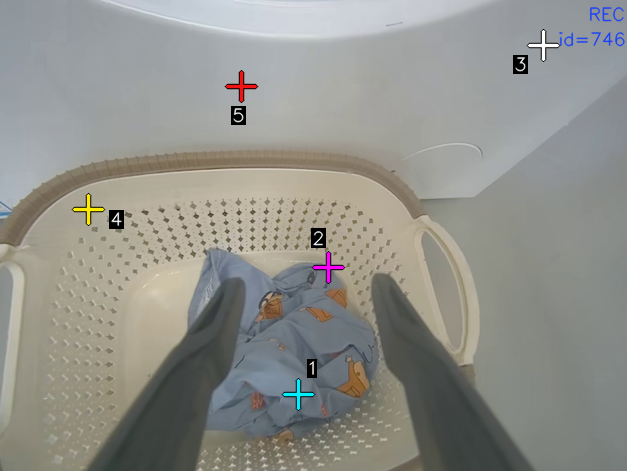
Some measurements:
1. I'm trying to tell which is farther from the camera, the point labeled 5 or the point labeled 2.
The point labeled 2.
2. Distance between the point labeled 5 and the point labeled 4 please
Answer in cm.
Somewhere around 13.5 cm.
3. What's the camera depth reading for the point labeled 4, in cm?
Depth: 21.7 cm.
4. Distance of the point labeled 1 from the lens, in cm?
It's roughly 22.1 cm from the lens.
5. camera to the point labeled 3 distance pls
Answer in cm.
18.9 cm or so.
